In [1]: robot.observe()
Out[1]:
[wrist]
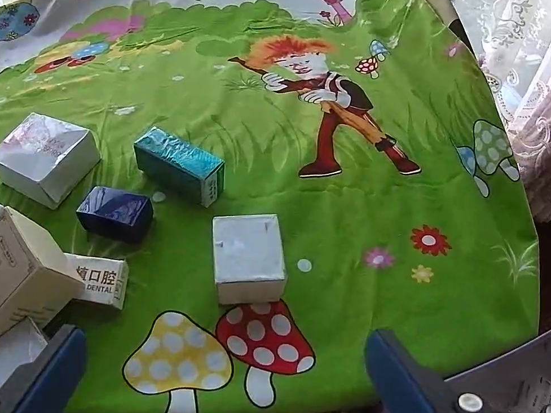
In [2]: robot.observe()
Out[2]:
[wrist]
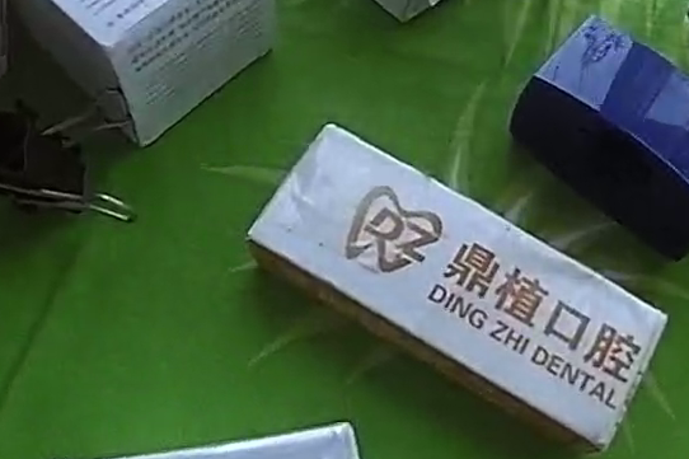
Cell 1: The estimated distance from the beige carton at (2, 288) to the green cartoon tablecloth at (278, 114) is 27.4 centimeters.
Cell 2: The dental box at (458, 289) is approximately 3.2 centimeters in width.
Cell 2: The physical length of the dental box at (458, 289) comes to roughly 8.0 centimeters.
